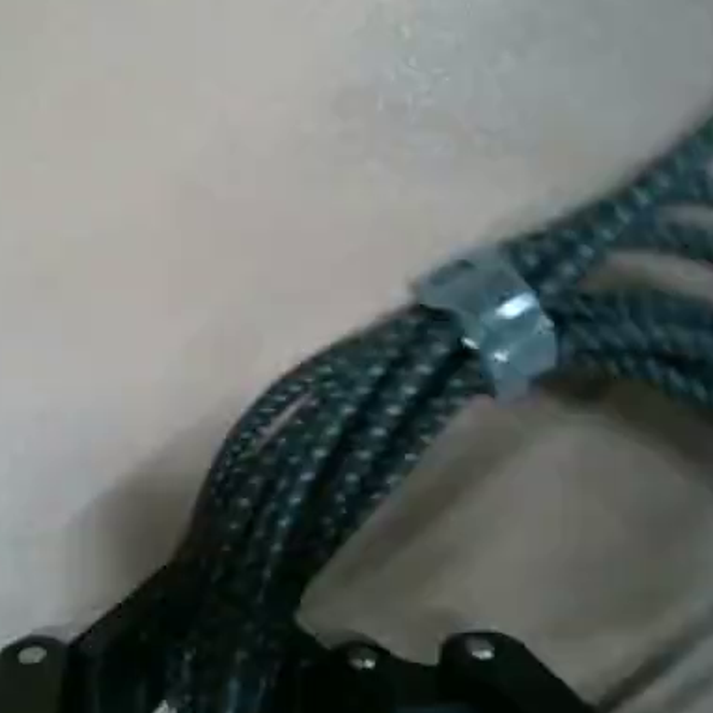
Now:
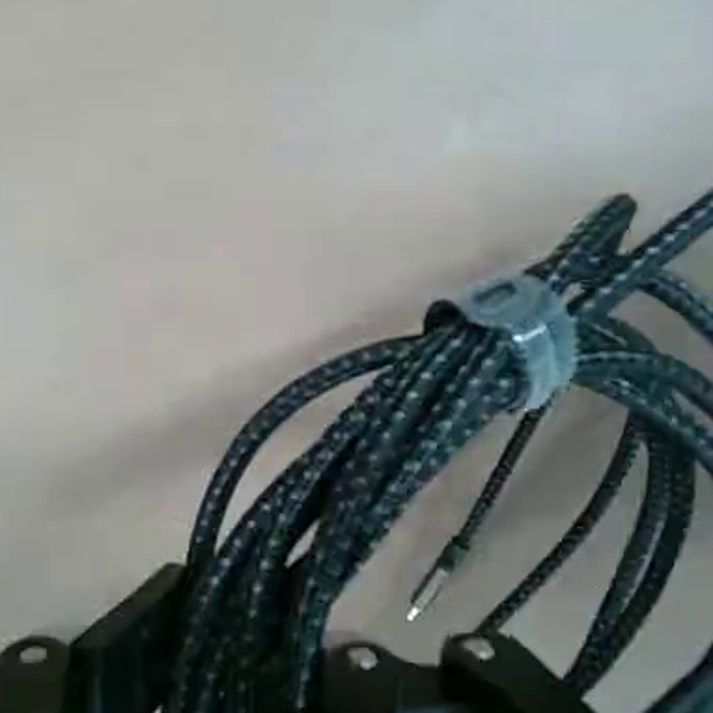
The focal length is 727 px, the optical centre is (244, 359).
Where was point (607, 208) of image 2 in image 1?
moved
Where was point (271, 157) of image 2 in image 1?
out of view
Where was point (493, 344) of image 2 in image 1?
moved
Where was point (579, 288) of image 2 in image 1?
moved
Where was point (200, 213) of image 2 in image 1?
[2, 103]
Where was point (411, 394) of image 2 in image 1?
moved
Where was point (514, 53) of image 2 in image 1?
out of view
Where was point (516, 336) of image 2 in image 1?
moved
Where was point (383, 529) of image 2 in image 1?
moved
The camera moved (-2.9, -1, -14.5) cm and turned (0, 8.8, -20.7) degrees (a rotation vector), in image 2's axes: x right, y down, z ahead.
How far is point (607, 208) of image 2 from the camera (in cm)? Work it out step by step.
In image 1: it moved, so can't triangulate
Depth ≈ 13.2 cm
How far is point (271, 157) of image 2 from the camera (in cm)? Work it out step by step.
In image 1: out of view, so can't triangulate
Depth ≈ 27.2 cm
